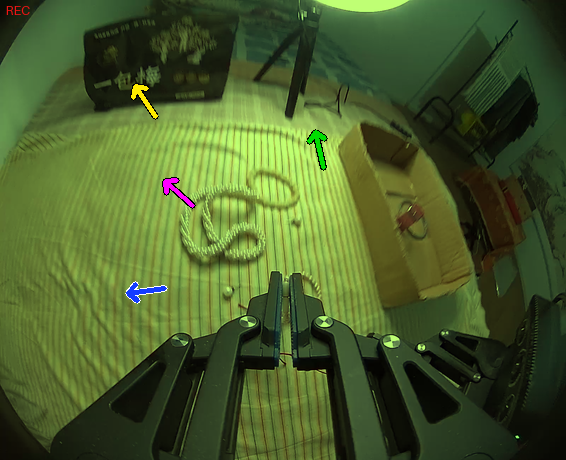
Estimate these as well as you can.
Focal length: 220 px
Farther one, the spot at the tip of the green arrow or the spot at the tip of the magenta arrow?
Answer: The spot at the tip of the green arrow.
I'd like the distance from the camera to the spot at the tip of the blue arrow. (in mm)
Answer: 153 millimetres.
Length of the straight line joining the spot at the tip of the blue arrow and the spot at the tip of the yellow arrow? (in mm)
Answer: 287 millimetres.
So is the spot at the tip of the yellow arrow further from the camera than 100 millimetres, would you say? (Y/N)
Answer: Y.
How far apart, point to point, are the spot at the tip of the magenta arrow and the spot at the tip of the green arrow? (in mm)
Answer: 249 millimetres.
